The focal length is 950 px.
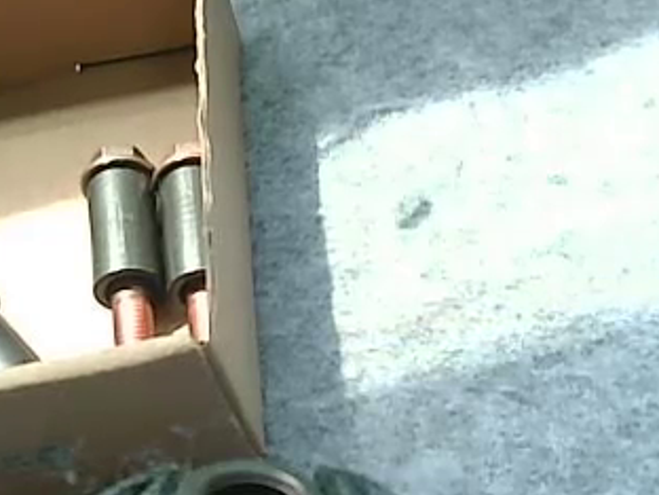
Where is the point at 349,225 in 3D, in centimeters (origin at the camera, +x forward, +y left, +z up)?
(24.7, -0.5, 0.6)

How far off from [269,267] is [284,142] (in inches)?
1.72

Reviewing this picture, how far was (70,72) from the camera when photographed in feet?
0.998

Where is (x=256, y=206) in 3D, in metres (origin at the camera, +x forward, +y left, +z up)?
(0.258, 0.020, 0.011)

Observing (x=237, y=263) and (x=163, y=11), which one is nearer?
(x=237, y=263)

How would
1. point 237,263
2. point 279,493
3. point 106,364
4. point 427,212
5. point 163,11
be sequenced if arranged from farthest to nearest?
1. point 163,11
2. point 427,212
3. point 237,263
4. point 106,364
5. point 279,493

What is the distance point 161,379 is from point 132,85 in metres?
0.145

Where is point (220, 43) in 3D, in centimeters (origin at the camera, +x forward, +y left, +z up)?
(25.3, 2.9, 5.3)

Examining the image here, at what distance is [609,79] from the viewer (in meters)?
0.261

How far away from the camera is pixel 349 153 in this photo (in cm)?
26.3

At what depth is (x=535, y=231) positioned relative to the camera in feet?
0.770

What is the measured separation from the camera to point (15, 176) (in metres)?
0.281

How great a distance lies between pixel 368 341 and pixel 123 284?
0.061m

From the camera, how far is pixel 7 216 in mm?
271

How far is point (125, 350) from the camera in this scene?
0.171 meters

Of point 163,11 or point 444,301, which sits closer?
point 444,301

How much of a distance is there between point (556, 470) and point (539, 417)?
0.013 m

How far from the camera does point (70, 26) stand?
0.291 meters

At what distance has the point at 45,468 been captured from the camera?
19.6 centimetres

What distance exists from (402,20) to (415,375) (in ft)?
0.406

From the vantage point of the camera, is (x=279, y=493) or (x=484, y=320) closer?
(x=279, y=493)

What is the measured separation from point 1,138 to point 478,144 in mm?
145

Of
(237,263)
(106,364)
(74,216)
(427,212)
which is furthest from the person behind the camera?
(74,216)
